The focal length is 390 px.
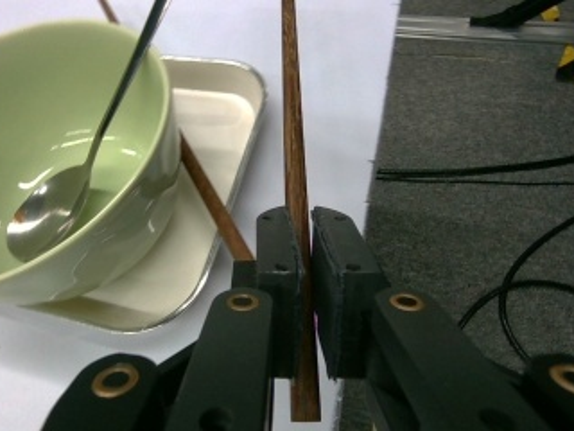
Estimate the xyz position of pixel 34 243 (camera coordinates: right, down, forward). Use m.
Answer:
(-0.110, 0.012, 0.163)

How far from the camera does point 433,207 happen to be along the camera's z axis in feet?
2.849

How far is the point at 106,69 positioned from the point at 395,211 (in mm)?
776

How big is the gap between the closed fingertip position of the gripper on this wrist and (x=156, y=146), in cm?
5.3

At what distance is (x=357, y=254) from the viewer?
3.27 inches

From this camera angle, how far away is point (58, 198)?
0.166 metres

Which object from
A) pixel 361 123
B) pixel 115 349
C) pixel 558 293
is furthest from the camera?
pixel 558 293

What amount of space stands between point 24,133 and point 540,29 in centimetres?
127.8

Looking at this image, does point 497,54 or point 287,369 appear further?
point 497,54

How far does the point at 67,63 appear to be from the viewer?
6.62 inches

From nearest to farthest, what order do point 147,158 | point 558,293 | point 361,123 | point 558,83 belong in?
point 147,158
point 361,123
point 558,293
point 558,83

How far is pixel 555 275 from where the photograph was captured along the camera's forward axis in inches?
30.68

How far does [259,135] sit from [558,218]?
85.3 cm

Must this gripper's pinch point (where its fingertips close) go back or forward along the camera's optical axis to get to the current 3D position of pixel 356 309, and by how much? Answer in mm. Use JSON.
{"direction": "back", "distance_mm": 35}

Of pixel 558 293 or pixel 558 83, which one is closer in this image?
pixel 558 293

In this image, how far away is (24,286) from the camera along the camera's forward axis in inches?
4.40

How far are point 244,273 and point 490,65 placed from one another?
1169 millimetres

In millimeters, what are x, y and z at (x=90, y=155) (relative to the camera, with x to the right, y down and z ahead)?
(-85, -26, 164)

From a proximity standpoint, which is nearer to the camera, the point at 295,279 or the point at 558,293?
the point at 295,279

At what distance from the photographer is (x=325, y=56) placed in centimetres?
23.1

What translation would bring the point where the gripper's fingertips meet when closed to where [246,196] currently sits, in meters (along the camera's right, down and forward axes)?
(-0.023, -0.016, 0.076)

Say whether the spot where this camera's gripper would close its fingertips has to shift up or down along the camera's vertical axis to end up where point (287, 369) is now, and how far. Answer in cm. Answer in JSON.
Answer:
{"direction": "down", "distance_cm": 2.4}

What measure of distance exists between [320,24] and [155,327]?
0.203 metres

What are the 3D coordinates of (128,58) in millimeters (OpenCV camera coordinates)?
(-66, -65, 158)

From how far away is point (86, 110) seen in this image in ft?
0.596

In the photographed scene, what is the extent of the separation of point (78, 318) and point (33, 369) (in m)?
0.035

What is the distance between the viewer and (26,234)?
0.543 feet
